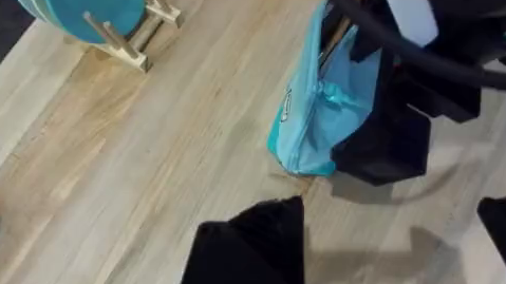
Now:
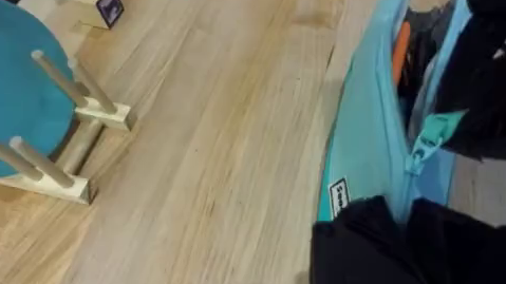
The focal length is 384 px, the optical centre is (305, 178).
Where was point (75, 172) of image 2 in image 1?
[140, 50]
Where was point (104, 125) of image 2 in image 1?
[162, 20]
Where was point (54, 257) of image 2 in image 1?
[121, 100]
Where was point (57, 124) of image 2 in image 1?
[133, 13]
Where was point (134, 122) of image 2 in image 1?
[182, 23]
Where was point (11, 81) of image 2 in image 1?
out of view
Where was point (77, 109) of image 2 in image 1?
[147, 5]
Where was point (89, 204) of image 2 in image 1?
[145, 72]
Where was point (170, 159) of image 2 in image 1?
[199, 54]
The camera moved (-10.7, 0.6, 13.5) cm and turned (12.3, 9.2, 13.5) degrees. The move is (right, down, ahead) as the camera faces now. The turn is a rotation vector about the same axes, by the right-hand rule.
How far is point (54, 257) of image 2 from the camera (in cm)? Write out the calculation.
Match in image 1: (121, 100)
Lens distortion: small
Corrected for the turn = (121, 100) rotated by (-12.3, -9.2, -13.5) degrees = (36, 236)
Shift in y = 236 - 257 = -21 px
Pixels from centre = 236 - 178 = 58 px
Depth = (focal length * move down - pixels from centre * move ahead) / shift = (384 * 0.6 - 58 * 13.5) / (-21) = (230.4 - 783) / (-21) = -552.6 / (-21) = 26.3 cm
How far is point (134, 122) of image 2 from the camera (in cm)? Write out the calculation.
Match in image 1: (182, 23)
Lens distortion: small
Corrected for the turn = (182, 23) rotated by (-12.3, -9.2, -13.5) degrees = (94, 144)
Shift in x = 94 - 134 = -40 px
Pixels from centre = 94 - 305 = -211 px
Depth = (focal length * move right - pixels from centre * move ahead) / shift = (384 * (-10.7) - (-211) * 13.5) / (-40) = (-4108.8 - (-2848.5)) / (-40) = -1260.3 / (-40) = 31.5 cm
